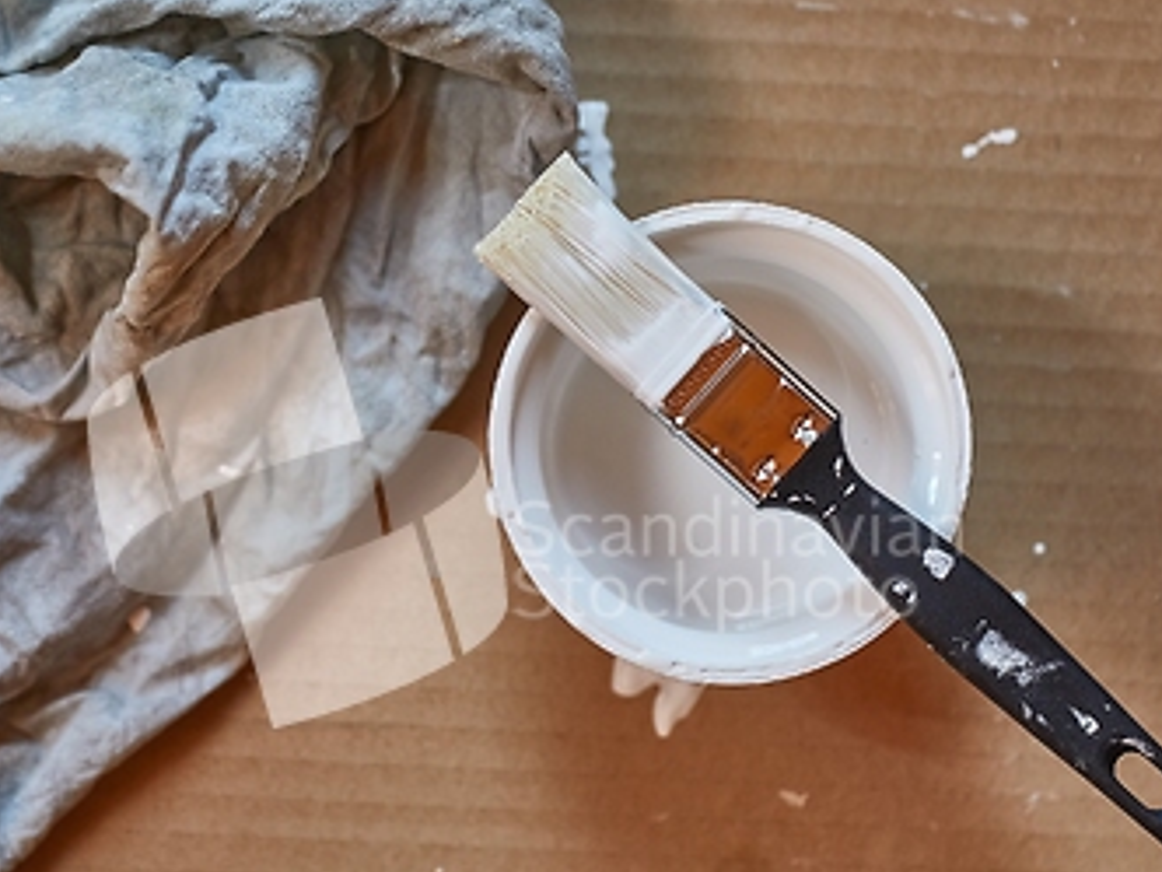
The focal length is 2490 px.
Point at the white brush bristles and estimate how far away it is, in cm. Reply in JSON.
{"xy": [603, 281], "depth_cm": 57.2}
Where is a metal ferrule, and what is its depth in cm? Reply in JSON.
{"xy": [747, 411], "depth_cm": 56.9}
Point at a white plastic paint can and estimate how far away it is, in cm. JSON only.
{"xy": [677, 509], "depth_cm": 64.6}
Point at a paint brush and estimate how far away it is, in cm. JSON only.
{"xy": [834, 492], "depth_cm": 57.1}
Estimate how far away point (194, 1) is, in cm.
61.4
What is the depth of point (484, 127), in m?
0.64
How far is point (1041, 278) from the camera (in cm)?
66.8
